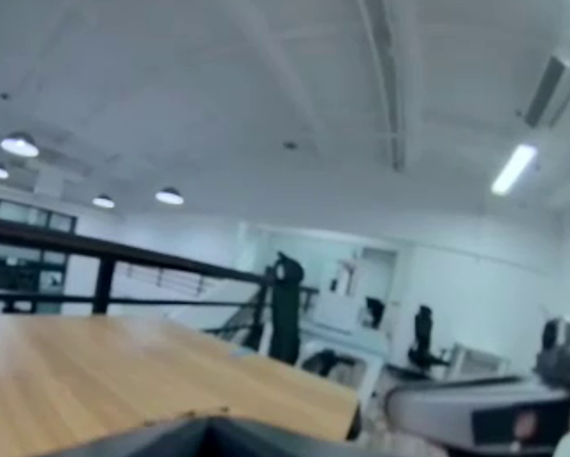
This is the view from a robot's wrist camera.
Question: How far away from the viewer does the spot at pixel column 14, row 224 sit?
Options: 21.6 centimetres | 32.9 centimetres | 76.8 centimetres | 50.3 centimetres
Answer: 50.3 centimetres

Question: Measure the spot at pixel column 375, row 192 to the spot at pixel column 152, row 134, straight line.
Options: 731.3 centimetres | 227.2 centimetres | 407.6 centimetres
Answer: 407.6 centimetres

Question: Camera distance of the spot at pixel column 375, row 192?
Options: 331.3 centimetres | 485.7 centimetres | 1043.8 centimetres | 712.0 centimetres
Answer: 485.7 centimetres

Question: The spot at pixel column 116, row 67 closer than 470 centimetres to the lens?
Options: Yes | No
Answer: Yes

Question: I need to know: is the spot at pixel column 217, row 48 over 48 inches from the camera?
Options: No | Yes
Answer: Yes

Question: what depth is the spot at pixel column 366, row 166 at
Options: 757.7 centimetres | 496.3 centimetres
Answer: 496.3 centimetres

